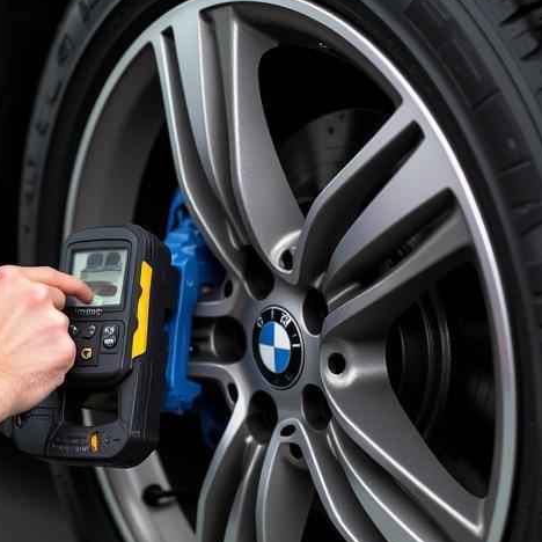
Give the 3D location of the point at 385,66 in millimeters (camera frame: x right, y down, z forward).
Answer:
(95, -170, 1261)

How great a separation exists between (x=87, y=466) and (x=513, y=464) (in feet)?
1.61

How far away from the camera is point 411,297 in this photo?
51.3 inches

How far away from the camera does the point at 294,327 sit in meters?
1.38

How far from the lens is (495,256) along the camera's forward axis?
3.88ft

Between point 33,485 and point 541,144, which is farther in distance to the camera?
point 33,485

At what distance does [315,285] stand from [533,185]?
11.0 inches

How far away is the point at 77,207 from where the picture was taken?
1593 mm

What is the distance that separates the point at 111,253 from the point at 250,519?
0.29m

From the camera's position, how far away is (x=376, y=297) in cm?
129

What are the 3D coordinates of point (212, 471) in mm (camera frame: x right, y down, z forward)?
(-56, 192, 1446)

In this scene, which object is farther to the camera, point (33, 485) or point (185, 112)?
point (33, 485)

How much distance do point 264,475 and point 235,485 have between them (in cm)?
6

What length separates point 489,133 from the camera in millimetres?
1174

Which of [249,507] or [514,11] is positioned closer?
[514,11]

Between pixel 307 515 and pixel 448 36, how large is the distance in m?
0.51

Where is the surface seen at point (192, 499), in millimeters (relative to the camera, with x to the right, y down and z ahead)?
(-86, 252, 1665)

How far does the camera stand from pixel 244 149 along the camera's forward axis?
4.67 feet

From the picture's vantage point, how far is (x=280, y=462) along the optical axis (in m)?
1.41

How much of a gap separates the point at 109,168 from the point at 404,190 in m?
0.44

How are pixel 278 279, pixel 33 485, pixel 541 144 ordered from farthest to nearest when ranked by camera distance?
pixel 33 485, pixel 278 279, pixel 541 144

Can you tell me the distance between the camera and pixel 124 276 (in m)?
1.42

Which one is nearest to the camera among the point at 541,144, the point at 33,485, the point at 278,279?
the point at 541,144
